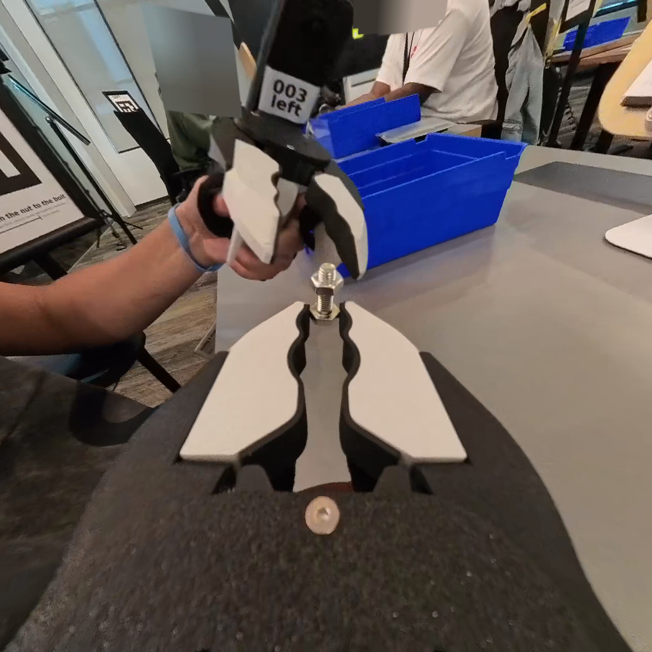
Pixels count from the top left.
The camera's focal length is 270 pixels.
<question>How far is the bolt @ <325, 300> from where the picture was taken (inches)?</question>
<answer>It's roughly 5.0 inches from the lens.</answer>
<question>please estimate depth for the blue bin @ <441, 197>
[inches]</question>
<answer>Maybe 13.8 inches.</answer>
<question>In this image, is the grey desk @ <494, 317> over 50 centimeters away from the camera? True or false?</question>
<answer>False.</answer>
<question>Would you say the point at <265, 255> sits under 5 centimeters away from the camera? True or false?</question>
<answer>False.</answer>
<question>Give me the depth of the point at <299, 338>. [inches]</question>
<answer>Close to 4.0 inches.</answer>
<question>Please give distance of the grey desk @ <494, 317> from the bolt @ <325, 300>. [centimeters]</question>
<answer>Around 23.3 centimeters.</answer>
